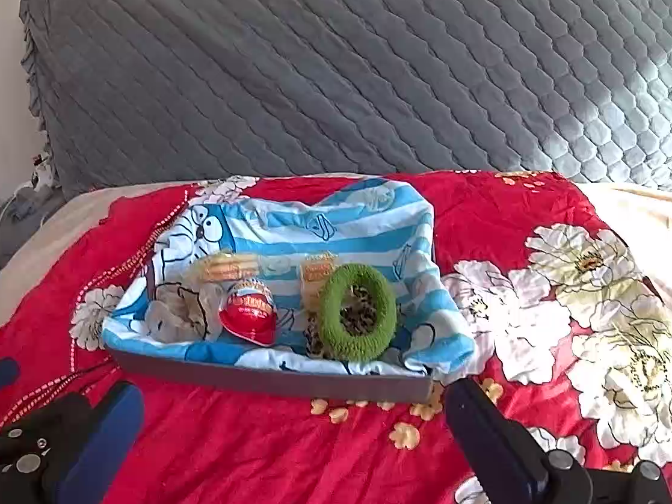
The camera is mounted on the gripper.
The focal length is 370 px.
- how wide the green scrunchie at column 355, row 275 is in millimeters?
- The width of the green scrunchie at column 355, row 275 is 58mm.
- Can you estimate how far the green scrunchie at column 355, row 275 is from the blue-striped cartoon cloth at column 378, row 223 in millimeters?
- The blue-striped cartoon cloth at column 378, row 223 and the green scrunchie at column 355, row 275 sit about 117mm from each other.
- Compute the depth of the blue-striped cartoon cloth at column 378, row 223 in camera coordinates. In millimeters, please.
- The camera depth at the blue-striped cartoon cloth at column 378, row 223 is 397mm.
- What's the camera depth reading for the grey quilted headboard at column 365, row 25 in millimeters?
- The z-distance from the camera to the grey quilted headboard at column 365, row 25 is 498mm.
